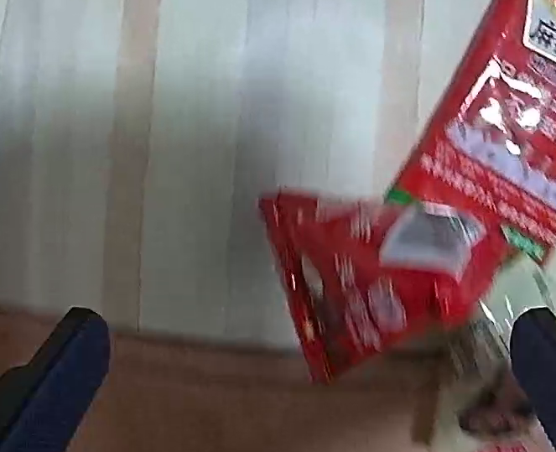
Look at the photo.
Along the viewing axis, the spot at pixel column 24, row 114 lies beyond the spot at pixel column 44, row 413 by 9 cm.
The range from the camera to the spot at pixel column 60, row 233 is 17 cm.
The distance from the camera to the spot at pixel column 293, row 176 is 17 cm.
